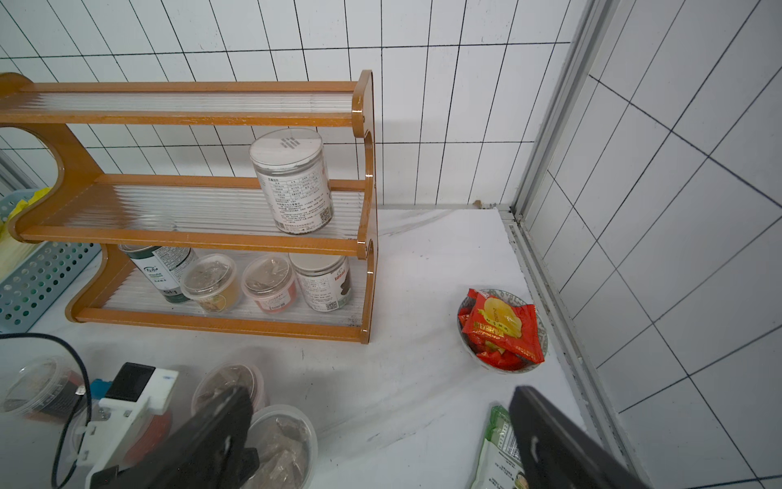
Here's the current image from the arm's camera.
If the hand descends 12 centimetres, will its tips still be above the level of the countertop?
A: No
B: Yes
B
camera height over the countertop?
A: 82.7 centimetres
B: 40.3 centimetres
B
